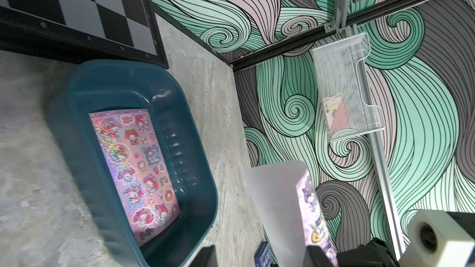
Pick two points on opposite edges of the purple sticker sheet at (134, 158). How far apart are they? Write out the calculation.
True span ≈ 18.1 cm
Edges: (117, 110), (161, 231)
Span in the image = √((161 − 117)² + (231 − 110)²) = 129 px
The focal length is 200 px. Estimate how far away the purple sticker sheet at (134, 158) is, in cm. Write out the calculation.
Distance = focal length × true span ÷ span in the image = 200 × 18.1 ÷ 129 = 28.1 cm
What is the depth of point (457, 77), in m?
0.563
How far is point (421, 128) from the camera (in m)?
0.597
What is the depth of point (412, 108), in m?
0.602
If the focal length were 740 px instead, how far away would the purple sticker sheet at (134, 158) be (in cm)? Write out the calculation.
Distance = focal length × true span ÷ span in the image = 740 × 18.1 ÷ 129 = 103.8 cm
